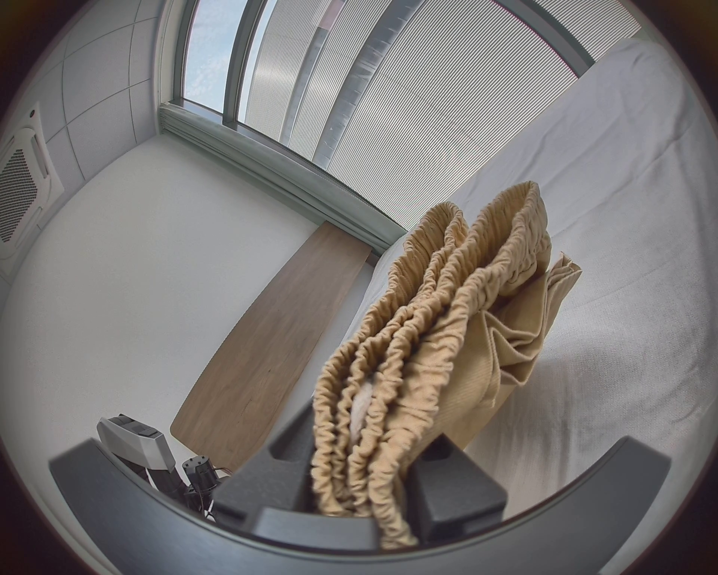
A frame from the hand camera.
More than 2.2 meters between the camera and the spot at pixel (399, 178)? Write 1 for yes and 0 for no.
0
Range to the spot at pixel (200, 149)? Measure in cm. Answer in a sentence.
Seen from the camera, the spot at pixel (200, 149) lies at a depth of 113.8 centimeters.
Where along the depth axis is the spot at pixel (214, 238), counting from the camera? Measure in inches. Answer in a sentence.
The estimated depth of the spot at pixel (214, 238) from the camera is 39.3 inches.
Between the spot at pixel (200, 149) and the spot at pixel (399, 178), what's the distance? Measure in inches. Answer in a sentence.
The distance separating the spot at pixel (200, 149) and the spot at pixel (399, 178) is roughly 66.1 inches.
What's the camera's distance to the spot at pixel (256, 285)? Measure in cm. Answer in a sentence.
Looking through the camera, the spot at pixel (256, 285) is about 100.2 centimeters away.
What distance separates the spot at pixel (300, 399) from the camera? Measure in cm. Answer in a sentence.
The range from the camera to the spot at pixel (300, 399) is 80.0 centimeters.
